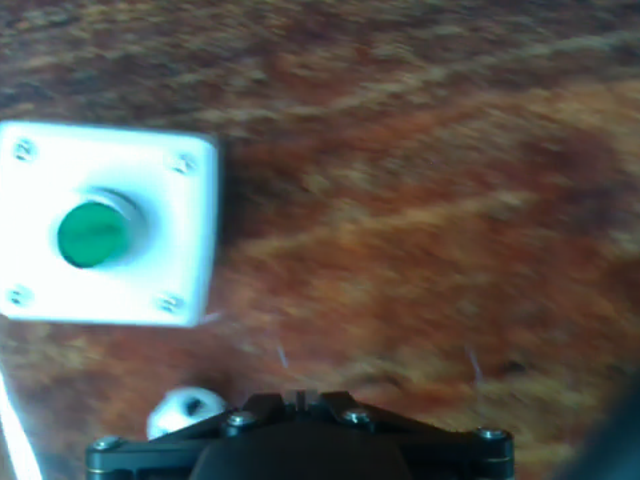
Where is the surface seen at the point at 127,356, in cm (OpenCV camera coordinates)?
(-9.5, 5.8, 29.8)

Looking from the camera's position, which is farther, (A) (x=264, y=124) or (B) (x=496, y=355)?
(B) (x=496, y=355)

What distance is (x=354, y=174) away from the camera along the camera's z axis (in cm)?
29.0

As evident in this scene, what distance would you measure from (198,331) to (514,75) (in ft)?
0.646

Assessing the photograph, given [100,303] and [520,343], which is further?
[520,343]

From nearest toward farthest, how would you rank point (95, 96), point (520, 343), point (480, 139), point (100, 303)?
point (100, 303) → point (95, 96) → point (480, 139) → point (520, 343)

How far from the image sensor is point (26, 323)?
29.0 cm

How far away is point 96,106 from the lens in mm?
273

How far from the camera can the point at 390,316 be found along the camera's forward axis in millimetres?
307

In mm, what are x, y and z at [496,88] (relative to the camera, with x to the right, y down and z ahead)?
(84, -72, 289)

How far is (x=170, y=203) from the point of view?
21.2cm

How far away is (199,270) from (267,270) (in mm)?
78

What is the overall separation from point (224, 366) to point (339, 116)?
0.447 ft

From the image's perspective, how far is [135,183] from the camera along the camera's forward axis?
20.9 centimetres

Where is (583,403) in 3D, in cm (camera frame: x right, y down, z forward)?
(14.1, 8.7, 32.7)

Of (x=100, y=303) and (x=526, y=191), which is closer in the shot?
(x=100, y=303)

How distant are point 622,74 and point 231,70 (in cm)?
18.7

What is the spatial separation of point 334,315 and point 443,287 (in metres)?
0.057

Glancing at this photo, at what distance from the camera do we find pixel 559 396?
1.065 ft

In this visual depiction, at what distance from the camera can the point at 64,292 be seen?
0.215 m

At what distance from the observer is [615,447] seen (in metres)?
0.334

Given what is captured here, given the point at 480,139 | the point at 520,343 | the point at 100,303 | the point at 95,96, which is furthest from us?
the point at 520,343

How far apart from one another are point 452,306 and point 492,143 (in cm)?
8.3
